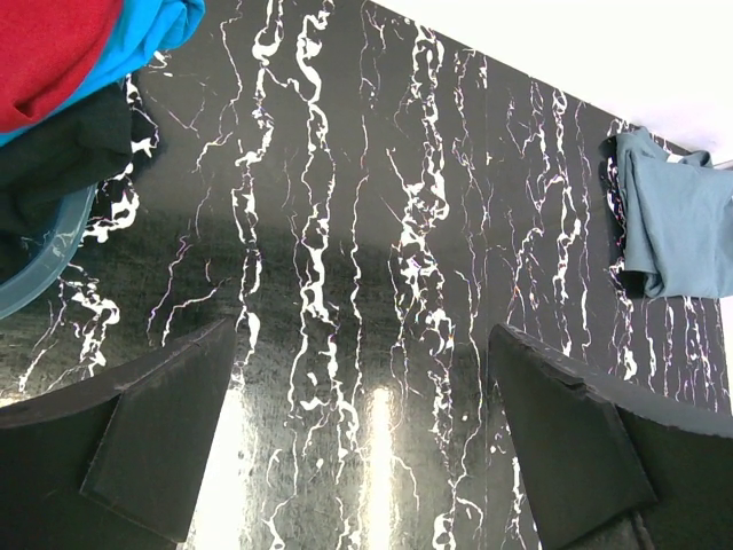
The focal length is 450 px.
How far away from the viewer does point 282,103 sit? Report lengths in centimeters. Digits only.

38.9

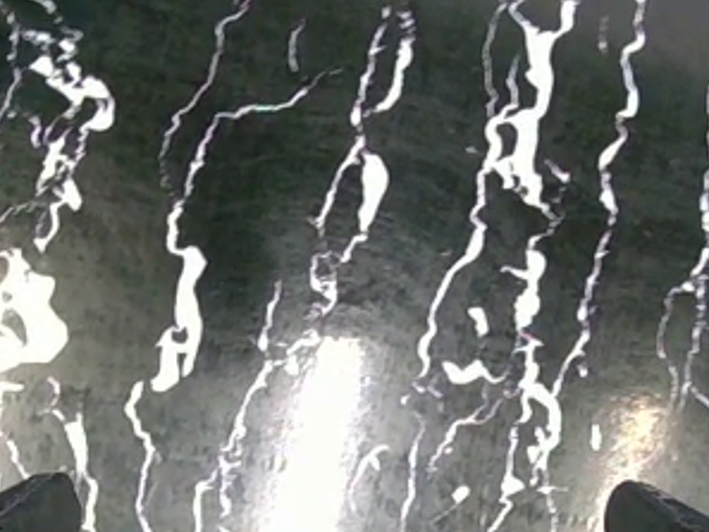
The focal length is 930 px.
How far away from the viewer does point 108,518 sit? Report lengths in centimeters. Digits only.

33.2

